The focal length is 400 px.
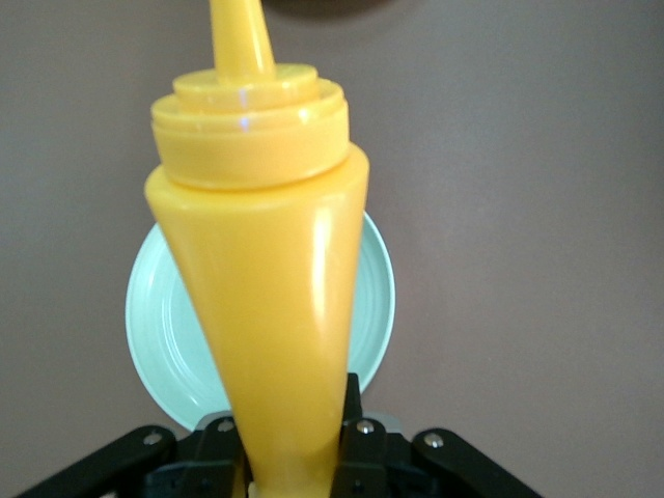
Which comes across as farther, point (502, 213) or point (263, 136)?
point (502, 213)

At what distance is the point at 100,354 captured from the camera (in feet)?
1.053

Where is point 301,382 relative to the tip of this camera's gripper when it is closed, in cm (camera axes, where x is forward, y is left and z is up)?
(-8.0, -0.4, 3.2)

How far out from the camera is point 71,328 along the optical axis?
12.99 inches

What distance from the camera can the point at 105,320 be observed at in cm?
32.7

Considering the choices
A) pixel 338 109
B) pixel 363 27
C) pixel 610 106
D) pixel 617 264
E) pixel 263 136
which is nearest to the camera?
pixel 263 136

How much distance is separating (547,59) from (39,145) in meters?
0.453

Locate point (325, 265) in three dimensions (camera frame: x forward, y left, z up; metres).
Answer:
(0.073, 0.002, -0.003)

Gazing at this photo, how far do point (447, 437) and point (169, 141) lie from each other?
0.326ft

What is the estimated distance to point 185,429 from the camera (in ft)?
0.975

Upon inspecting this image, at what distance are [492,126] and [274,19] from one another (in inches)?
8.58

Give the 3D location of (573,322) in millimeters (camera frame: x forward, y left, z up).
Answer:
(273, -163, -49)

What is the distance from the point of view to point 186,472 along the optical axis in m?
0.092

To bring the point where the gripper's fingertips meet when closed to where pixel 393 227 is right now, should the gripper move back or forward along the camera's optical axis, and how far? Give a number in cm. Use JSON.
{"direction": "forward", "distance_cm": 14.2}

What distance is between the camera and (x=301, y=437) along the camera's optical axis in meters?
0.095

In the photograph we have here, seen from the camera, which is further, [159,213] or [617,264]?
[617,264]

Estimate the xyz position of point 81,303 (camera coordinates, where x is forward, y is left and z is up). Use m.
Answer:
(0.333, 0.212, -0.044)

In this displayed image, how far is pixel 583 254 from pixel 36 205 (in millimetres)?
455

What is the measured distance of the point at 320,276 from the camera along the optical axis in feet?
0.241

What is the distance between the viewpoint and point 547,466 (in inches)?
10.13

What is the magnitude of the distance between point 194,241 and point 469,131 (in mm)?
293

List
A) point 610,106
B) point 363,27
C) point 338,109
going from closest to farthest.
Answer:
point 338,109 → point 610,106 → point 363,27

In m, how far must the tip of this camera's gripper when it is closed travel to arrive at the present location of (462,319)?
0.158

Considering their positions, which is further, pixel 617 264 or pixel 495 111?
pixel 495 111

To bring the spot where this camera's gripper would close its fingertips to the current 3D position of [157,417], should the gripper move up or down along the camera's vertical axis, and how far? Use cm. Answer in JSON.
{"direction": "down", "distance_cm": 6.7}

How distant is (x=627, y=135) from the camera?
29.4 centimetres

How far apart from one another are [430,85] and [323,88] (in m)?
0.133
